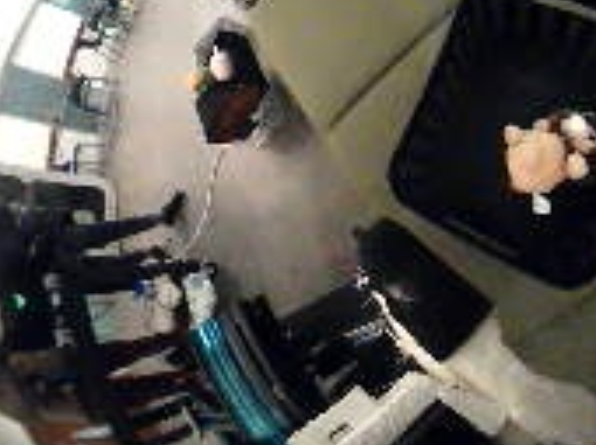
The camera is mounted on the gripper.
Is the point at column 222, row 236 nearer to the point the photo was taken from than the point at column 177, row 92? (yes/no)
yes

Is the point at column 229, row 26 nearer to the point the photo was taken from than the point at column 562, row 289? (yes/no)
no

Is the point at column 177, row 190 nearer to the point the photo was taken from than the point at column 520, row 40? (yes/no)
no

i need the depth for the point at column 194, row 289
1.34m

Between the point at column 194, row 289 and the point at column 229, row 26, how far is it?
1.47m

